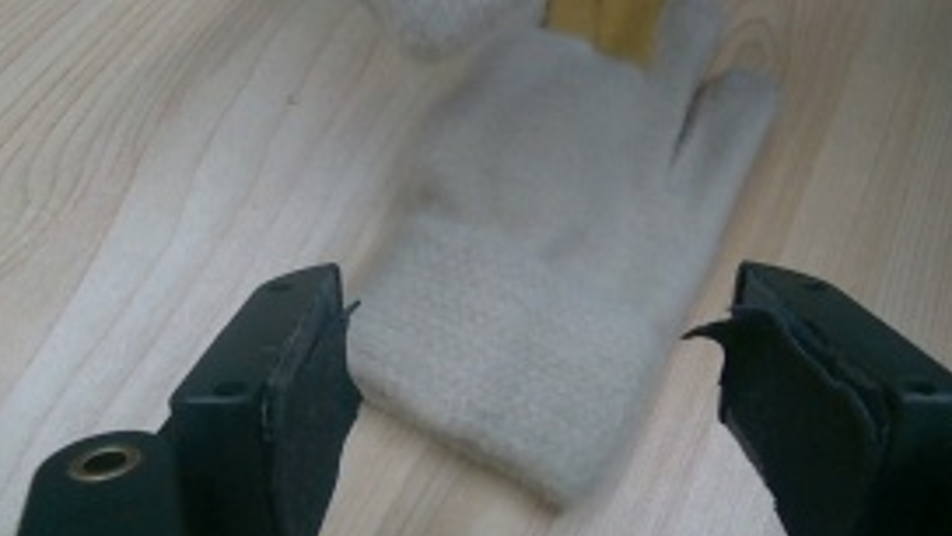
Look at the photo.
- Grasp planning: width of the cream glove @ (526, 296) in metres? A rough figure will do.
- 0.09 m
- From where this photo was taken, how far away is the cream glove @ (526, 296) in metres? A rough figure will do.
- 0.21 m
